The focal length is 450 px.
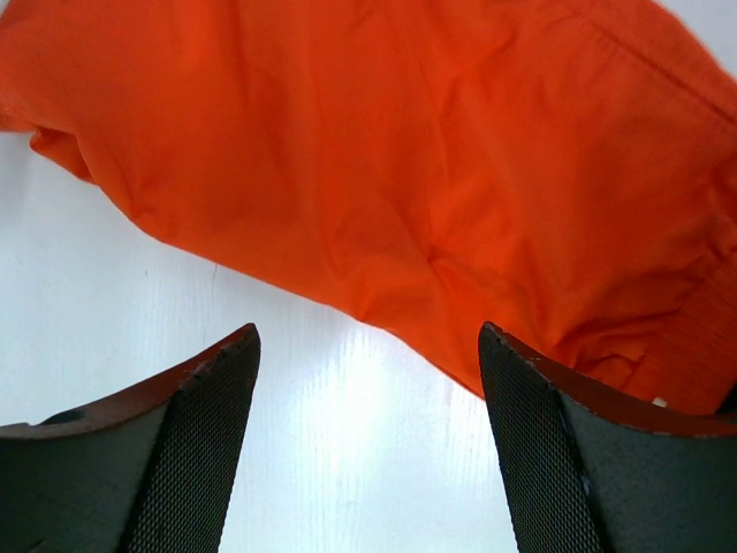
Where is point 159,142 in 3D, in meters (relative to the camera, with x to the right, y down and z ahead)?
(-0.140, -0.095, 0.291)

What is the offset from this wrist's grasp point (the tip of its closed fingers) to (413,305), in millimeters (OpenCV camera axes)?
(30, -5, 154)

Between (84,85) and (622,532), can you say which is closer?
(622,532)

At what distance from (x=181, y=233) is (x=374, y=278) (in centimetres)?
13.0

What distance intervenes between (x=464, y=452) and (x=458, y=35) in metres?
0.294

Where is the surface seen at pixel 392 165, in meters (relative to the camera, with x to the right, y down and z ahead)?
(0.013, -0.080, 0.295)

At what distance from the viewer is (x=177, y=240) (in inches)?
11.46

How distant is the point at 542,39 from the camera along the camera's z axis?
0.961 feet

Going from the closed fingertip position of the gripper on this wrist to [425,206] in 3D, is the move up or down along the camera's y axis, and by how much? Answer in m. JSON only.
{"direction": "up", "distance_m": 0.072}

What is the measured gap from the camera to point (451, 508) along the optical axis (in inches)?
13.34

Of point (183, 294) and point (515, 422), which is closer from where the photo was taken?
point (515, 422)

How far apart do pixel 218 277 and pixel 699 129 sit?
0.342 m

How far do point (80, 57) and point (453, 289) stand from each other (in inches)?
11.07

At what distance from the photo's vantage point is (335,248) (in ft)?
0.988

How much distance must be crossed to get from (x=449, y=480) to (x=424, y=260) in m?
0.167

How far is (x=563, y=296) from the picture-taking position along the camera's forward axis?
11.99 inches

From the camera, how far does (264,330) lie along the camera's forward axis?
31.1 centimetres

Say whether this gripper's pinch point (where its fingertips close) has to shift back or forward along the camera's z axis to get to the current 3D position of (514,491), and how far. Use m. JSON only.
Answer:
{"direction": "back", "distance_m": 0.036}

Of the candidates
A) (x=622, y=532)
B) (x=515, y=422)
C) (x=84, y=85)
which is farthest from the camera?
(x=84, y=85)

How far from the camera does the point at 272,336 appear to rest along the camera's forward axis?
0.312 meters

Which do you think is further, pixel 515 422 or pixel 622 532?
pixel 515 422

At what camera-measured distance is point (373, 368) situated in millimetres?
321

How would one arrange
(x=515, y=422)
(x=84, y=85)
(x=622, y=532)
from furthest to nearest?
(x=84, y=85) > (x=515, y=422) > (x=622, y=532)

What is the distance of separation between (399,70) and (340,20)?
50 millimetres

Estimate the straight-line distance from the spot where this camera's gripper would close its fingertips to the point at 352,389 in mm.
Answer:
182

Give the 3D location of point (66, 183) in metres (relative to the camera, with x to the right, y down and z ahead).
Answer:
(-0.205, -0.070, 0.296)

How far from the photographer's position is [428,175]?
0.299 m
